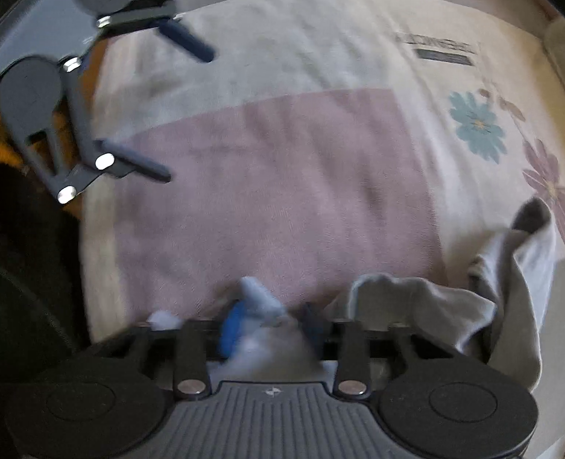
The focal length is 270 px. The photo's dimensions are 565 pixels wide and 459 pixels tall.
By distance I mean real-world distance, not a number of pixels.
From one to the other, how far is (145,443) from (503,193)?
31.5 centimetres

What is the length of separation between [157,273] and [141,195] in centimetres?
7.3

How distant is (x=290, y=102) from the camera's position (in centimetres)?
23.5

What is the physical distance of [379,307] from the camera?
154 mm

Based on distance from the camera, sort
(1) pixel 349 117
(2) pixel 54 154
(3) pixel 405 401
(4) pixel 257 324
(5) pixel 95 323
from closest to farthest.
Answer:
(3) pixel 405 401
(2) pixel 54 154
(4) pixel 257 324
(5) pixel 95 323
(1) pixel 349 117

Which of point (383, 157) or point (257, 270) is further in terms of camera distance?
point (383, 157)

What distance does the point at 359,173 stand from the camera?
8.37 inches

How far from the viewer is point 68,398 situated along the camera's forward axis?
38 mm

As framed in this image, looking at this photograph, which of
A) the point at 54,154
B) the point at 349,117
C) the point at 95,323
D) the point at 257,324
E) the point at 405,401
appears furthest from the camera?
the point at 349,117

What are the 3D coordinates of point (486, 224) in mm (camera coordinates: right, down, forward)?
(187, -8, 199)

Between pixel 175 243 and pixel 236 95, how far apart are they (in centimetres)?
15.1

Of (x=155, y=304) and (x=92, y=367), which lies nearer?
(x=92, y=367)

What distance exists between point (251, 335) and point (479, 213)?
220 millimetres

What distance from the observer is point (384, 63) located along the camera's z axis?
25.3 centimetres

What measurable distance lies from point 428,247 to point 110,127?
0.337 m

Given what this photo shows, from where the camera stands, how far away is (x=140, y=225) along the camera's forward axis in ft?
0.683

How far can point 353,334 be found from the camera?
0.273ft

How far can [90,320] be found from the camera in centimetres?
18.3

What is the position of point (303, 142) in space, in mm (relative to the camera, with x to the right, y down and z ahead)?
(18, -73, 222)

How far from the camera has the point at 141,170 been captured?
0.147m

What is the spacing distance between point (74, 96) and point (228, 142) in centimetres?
13.8

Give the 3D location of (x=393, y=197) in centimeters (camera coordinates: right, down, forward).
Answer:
(8.9, -2.6, 20.6)

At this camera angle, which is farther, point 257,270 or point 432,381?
point 257,270
